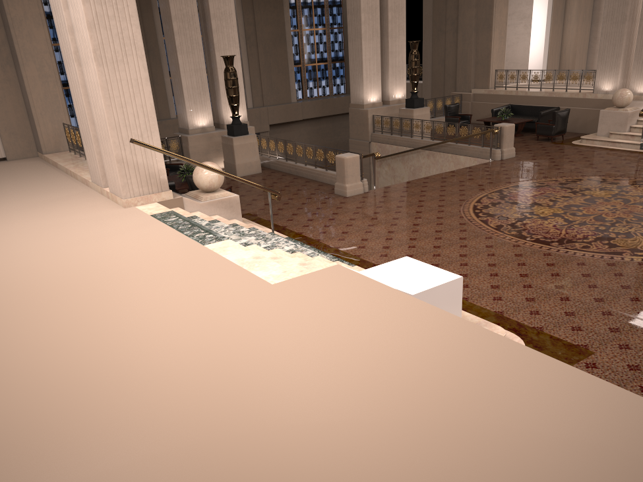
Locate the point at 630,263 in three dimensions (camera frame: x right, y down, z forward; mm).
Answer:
(4188, 305, 7863)

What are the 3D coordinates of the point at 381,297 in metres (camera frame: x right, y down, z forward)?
(0.52, 0.49, 4.98)

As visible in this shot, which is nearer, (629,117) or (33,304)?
(33,304)

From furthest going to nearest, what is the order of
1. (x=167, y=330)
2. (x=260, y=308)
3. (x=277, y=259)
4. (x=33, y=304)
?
1. (x=277, y=259)
2. (x=33, y=304)
3. (x=260, y=308)
4. (x=167, y=330)

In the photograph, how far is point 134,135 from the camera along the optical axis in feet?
27.7

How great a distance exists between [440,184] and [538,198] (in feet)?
7.27

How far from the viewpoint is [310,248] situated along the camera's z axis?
884 centimetres

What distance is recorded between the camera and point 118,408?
361 centimetres

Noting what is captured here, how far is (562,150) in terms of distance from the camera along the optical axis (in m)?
15.4

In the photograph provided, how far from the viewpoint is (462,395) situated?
3.50 metres

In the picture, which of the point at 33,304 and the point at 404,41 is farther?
the point at 404,41

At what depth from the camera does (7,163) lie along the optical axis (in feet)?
43.1

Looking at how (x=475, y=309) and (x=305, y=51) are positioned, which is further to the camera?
(x=305, y=51)

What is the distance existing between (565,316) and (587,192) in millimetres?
5802

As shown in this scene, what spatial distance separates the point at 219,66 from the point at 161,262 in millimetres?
10662

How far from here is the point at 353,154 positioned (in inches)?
484

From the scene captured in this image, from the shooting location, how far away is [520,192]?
11777 millimetres

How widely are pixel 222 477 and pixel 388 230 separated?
7.35 m

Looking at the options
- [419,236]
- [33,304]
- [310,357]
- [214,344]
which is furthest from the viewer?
[419,236]

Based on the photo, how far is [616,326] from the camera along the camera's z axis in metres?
6.20

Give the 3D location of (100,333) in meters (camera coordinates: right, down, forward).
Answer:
(-1.79, 0.75, 4.66)

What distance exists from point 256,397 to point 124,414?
83 centimetres

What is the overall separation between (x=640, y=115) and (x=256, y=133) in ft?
46.7
